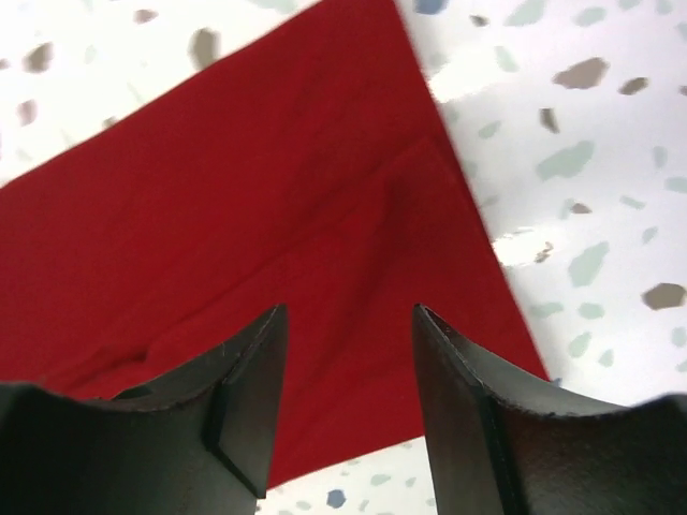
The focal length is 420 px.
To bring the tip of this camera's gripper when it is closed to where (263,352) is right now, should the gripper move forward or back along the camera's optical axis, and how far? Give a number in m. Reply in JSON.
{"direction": "back", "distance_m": 0.041}

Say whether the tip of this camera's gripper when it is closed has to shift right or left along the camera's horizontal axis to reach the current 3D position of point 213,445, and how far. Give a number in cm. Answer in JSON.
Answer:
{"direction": "left", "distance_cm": 2.2}

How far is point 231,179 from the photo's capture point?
216 mm

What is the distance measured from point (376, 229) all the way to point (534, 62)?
0.102m

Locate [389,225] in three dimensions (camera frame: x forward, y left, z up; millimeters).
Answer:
(212, -18, 19)

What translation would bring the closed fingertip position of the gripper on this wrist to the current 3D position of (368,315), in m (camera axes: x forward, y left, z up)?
(0.079, -0.010, -0.010)

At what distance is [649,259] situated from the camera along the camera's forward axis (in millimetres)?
201

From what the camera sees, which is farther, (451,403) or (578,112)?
(578,112)

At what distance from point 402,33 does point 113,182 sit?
0.167 m

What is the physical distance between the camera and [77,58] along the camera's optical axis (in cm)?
21.1

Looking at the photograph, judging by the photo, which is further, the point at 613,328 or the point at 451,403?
the point at 613,328

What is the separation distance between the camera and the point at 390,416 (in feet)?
0.806

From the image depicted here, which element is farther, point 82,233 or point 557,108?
point 82,233

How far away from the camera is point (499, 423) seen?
0.061m

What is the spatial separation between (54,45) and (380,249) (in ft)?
0.637

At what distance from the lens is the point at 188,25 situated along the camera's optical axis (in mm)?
198

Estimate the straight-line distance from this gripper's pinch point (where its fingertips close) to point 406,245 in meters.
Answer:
0.076

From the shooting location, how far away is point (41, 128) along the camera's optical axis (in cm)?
22.5

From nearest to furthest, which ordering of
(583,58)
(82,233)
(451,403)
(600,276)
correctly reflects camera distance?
(451,403) < (583,58) < (600,276) < (82,233)

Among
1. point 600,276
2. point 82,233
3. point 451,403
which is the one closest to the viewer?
point 451,403

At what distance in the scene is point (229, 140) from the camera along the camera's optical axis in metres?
0.210

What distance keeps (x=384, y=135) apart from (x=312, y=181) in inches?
1.64

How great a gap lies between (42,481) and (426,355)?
95 mm

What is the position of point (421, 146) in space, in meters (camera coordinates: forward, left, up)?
(0.199, -0.033, 0.055)

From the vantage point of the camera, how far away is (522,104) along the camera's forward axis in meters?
0.189

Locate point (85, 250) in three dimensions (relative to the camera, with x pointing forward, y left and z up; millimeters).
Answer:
(239, 152, 8)
